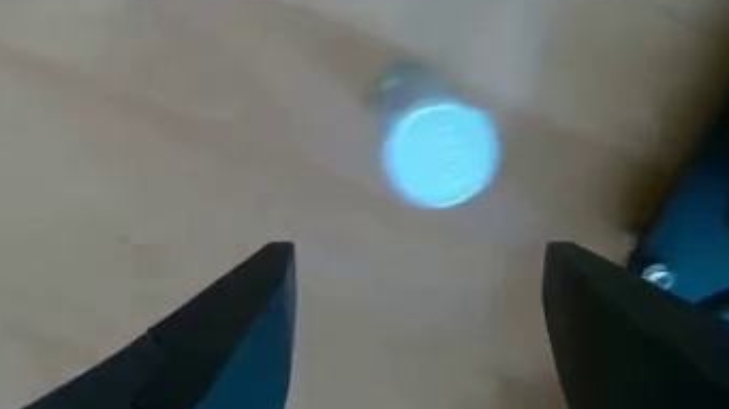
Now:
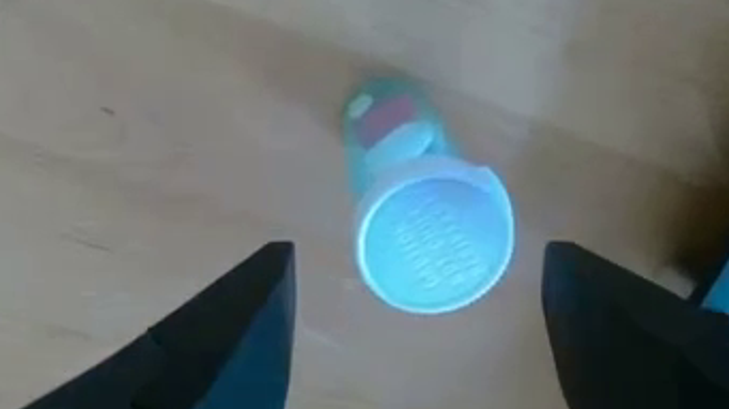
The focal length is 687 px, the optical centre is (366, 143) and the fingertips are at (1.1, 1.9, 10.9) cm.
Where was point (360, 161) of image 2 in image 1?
[388, 121]
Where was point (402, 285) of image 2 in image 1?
[422, 178]
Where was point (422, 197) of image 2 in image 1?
[439, 118]
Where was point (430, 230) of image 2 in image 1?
[443, 140]
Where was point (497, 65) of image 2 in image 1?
[496, 60]
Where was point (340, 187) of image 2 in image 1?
[369, 141]
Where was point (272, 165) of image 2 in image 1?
[319, 126]
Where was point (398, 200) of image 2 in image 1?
[421, 121]
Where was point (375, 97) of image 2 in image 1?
[401, 77]
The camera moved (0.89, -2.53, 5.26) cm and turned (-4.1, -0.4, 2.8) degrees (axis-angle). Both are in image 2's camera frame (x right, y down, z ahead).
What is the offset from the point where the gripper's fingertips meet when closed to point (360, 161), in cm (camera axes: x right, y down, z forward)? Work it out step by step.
In image 1: (388, 121)
Lens distortion: small
With the camera's turn undone = (388, 121) rotated by (4.1, 0.4, -2.8) degrees = (391, 70)
Disparity in y = 70 - 161 = -91 px
Pixels from centre = 70 - 143 = -73 px
Depth = (focal length * move down - pixels from centre * move ahead) / disparity = (687 * (-2.53) - (-73) * 5.26) / (-91) = (-1738.11 - (-383.98)) / (-91) = -1354.13 / (-91) = 14.9 cm
Right of the camera = (x - centre x) * depth / focal length = (360 - 366) * 14.9 / 687 = -0.1 cm
Down from the camera = (y - centre y) * depth / focal length = (161 - 143) * 14.9 / 687 = 0.4 cm
Offset = (right, down, depth) - fingertips = (-0.1, 0.4, 14.9) - (1.1, 1.9, 10.9) = (-1.2, -1.5, 4.0) cm
Is that point where the fingertips would close? no
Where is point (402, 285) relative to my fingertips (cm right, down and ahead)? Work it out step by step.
In image 1: (422, 178)
Lens distortion: small
With the camera's turn undone = (422, 178) rotated by (4.1, 0.4, -2.8) degrees = (427, 126)
Disparity in y = 126 - 285 = -159 px
Pixels from centre = 126 - 143 = -17 px
Depth = (focal length * move down - pixels from centre * move ahead) / disparity = (687 * (-2.53) - (-17) * 5.26) / (-159) = (-1738.11 - (-89.42)) / (-159) = -1648.69 / (-159) = 10.4 cm
Right of the camera = (x - centre x) * depth / focal length = (402 - 366) * 10.4 / 687 = 0.5 cm
Down from the camera = (y - centre y) * depth / focal length = (285 - 143) * 10.4 / 687 = 2.1 cm
Offset = (right, down, depth) - fingertips = (0.5, 2.1, 10.4) - (1.1, 1.9, 10.9) = (-0.6, 0.2, -0.5) cm
Is that point where the fingertips would close? yes
